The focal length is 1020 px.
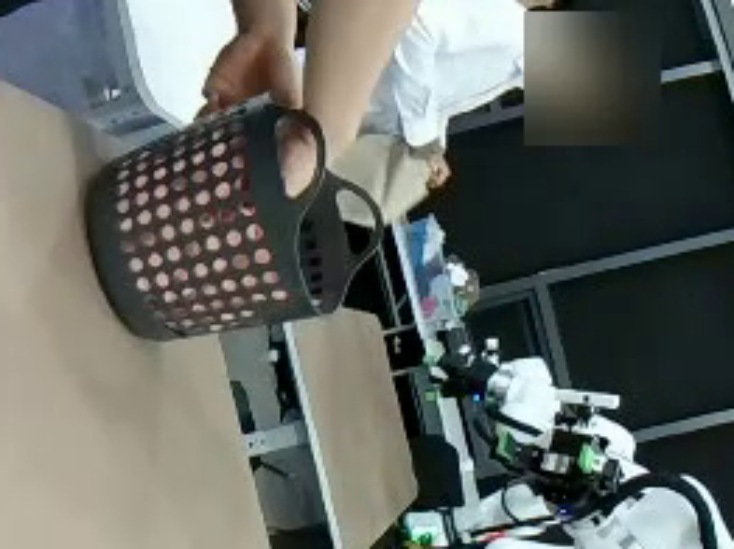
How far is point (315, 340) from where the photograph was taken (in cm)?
222.3

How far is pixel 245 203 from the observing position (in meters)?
0.905

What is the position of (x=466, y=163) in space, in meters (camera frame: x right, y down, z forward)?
(0.488, -0.553, 5.009)

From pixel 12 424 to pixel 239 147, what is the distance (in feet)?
1.086

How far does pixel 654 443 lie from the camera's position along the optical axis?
4.773m

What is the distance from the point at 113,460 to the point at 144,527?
75 millimetres

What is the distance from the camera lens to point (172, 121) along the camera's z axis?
4.445 feet

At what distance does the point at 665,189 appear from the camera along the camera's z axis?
15.770 feet

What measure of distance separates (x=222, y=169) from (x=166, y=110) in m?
0.457

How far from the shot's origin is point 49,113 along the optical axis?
0.931m

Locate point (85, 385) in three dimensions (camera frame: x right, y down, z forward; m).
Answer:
(-0.244, 0.092, 0.856)

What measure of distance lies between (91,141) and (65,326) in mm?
251

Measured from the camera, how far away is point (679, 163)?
479.7 cm

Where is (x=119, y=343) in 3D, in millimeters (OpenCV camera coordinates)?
(-239, 63, 961)

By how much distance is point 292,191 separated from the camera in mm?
926

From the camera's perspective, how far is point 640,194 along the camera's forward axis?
15.855 feet
